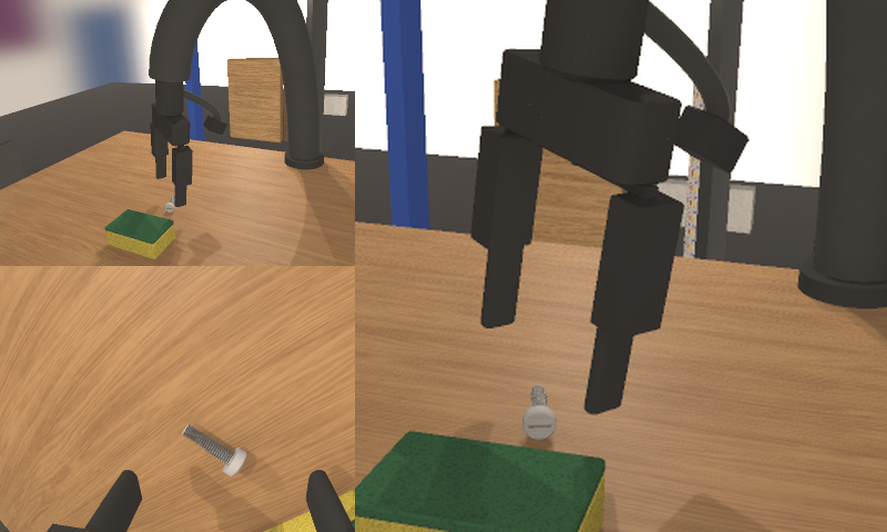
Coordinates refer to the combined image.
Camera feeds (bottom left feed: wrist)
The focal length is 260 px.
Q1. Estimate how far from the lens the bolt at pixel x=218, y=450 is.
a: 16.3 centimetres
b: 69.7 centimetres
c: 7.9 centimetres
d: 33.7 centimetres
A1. a

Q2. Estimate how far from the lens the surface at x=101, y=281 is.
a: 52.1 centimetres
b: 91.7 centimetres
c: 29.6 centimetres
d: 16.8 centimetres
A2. d

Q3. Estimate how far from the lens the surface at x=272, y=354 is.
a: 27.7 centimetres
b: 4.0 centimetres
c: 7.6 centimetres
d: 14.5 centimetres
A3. d

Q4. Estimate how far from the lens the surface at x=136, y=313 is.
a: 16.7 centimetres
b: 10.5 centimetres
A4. a

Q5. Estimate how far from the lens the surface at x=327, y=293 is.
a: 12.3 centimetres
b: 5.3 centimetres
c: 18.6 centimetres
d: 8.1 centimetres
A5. a

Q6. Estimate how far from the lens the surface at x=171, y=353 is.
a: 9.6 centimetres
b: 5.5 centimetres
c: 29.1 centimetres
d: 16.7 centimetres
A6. d

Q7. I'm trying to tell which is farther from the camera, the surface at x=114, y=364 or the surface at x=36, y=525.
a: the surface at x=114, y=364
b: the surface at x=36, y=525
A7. b

